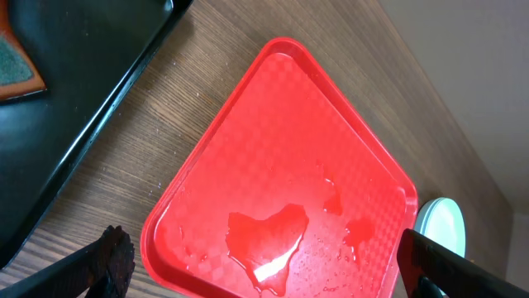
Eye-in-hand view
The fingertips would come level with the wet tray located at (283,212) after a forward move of 19 cm.
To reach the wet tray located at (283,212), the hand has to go right.
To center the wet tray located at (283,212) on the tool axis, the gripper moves 2 cm right and 14 cm down.
